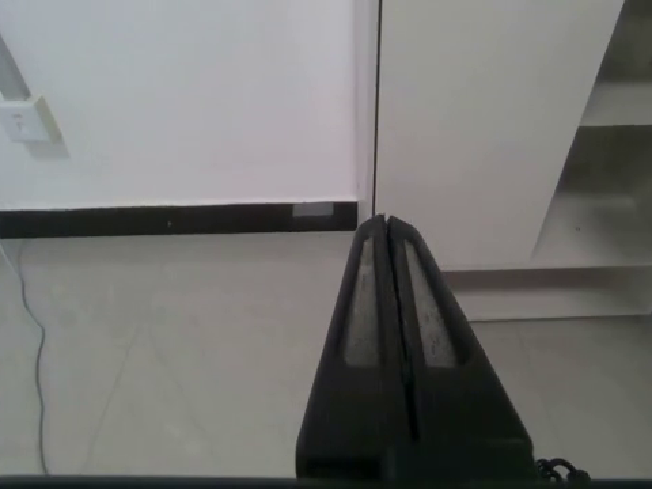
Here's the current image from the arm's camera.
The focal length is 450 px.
For pixel 586,133 and pixel 617,414, which is farther from the camera?
Answer:
Pixel 586,133
For pixel 433,93 and pixel 243,413, which is farther from the camera?
Answer:
Pixel 243,413
For pixel 83,465 and pixel 193,83, which is farther from the camera?
Answer:
Pixel 193,83
Depth to pixel 480,205, please. A rough figure will do.
Answer:
Approximately 65 cm
What is the direct line distance between pixel 586,133 and pixel 617,414? A rough figure will do.
Answer:
Approximately 54 cm
